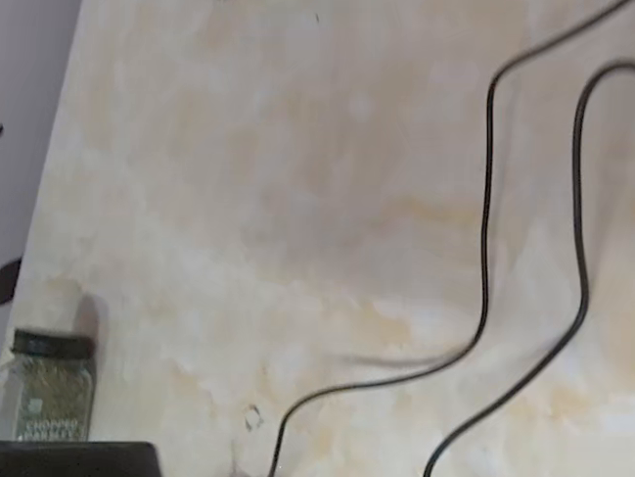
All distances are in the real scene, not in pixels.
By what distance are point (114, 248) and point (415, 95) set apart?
0.806 ft

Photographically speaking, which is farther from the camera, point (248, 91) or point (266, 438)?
point (248, 91)

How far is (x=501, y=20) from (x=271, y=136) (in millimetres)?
142

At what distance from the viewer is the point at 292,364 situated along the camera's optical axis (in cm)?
33.4

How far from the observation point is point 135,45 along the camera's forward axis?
490 mm

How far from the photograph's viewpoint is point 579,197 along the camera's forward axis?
0.786 ft

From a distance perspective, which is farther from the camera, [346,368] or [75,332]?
[75,332]

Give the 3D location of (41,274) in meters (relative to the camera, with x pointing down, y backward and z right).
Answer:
(0.028, -0.532, -0.193)

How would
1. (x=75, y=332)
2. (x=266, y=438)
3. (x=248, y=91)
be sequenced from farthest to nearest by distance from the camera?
(x=75, y=332)
(x=248, y=91)
(x=266, y=438)

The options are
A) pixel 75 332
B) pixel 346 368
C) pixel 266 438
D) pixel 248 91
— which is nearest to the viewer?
pixel 346 368

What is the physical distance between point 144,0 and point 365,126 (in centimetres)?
23.4

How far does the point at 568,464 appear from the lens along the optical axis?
223 mm

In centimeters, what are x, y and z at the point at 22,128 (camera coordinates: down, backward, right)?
(-7.9, -61.3, -23.1)

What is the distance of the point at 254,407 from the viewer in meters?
0.347

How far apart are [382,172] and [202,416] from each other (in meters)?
0.164

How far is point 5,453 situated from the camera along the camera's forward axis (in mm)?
184

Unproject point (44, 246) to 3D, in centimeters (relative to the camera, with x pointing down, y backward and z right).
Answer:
(0.9, -53.6, -19.2)

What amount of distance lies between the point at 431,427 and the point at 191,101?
0.826 ft

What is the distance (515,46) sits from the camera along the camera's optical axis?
0.273 metres

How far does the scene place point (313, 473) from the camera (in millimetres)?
310

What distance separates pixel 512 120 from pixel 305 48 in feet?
0.453

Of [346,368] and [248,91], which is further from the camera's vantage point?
[248,91]

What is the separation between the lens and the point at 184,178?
425 mm
